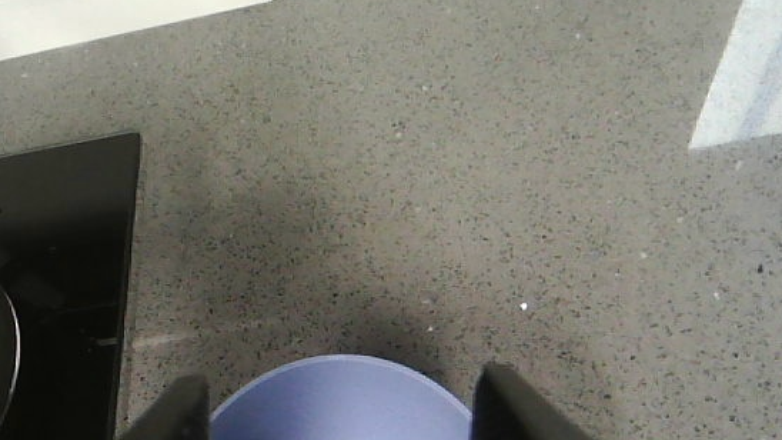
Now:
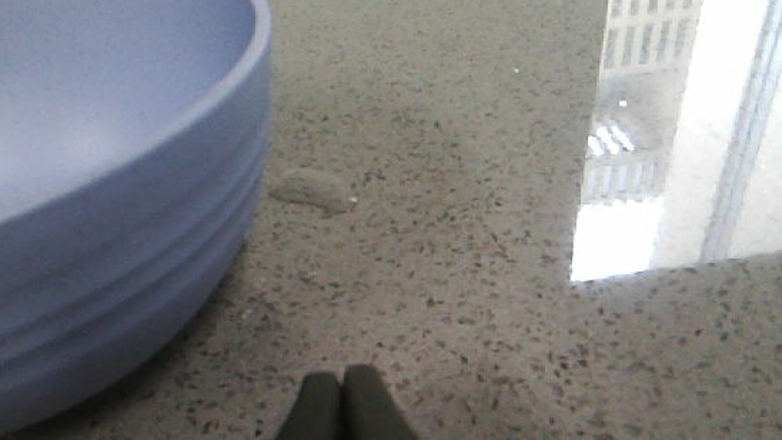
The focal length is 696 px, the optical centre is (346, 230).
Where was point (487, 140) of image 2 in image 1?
[631, 390]
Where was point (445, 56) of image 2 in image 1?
[595, 257]
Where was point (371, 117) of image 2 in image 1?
[541, 347]
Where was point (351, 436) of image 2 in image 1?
on the gripper
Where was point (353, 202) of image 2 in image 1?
out of view
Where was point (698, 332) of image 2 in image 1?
out of view
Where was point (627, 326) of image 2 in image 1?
out of view
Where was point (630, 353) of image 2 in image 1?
out of view
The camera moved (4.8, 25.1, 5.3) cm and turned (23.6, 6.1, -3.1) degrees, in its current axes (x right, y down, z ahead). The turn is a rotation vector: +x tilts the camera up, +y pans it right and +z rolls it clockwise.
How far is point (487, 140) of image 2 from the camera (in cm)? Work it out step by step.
Match in image 1: (631, 390)
Lens distortion: small
With the camera's turn undone = (631, 390) rotated by (-23.6, -6.1, 3.1) degrees = (578, 748)
Shift in y = 748 − 140 = 608 px
Pixels from centre = 748 − 230 = 518 px
Depth = (focal length × move down − pixels from centre × move ahead) / shift = (696 × 25.1 − 518 × 5.3) / 608 = (17469.6 − 2745.4) / 608 = 14724.2 / 608 = 24.2 cm
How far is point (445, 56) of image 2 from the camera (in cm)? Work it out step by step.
Match in image 1: (595, 257)
Lens distortion: small
With the camera's turn undone = (595, 257) rotated by (-23.6, -6.1, 3.1) degrees = (526, 574)
Shift in y = 574 − 56 = 518 px
Pixels from centre = 574 − 230 = 344 px
Depth = (focal length × move down − pixels from centre × move ahead) / shift = (696 × 25.1 − 344 × 5.3) / 518 = (17469.6 − 1823.2) / 518 = 15646.4 / 518 = 30.2 cm
